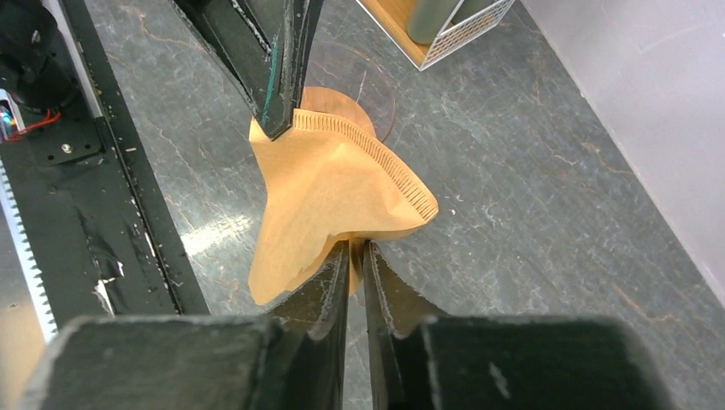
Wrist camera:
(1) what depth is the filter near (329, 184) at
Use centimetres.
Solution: 15.7 cm
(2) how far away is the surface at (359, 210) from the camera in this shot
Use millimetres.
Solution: 138 mm
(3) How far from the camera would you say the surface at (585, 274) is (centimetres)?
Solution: 55.6 cm
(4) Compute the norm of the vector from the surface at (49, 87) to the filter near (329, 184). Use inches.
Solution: 17.9 in
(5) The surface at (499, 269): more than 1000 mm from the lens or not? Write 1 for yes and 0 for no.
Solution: 0
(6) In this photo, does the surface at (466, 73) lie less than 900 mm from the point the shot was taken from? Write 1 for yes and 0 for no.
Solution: 1
